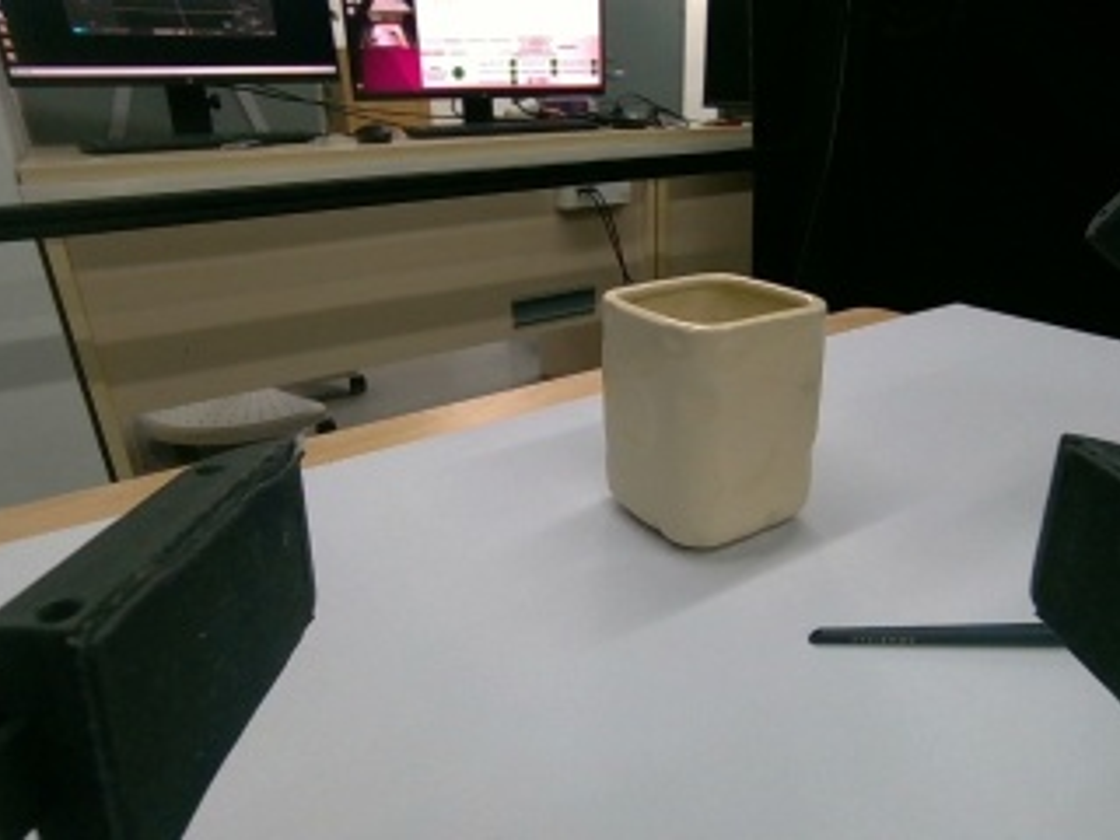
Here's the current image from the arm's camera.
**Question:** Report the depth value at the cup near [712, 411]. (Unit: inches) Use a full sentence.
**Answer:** Looking through the camera, the cup near [712, 411] is about 12.3 inches away.

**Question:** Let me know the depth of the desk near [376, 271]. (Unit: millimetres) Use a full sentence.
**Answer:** Looking through the camera, the desk near [376, 271] is about 1459 millimetres away.

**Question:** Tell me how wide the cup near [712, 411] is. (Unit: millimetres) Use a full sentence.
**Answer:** Edge to edge, the cup near [712, 411] spans 96 millimetres.

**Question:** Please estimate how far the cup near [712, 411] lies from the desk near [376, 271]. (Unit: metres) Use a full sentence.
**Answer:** The cup near [712, 411] and the desk near [376, 271] are 1.267 metres apart.

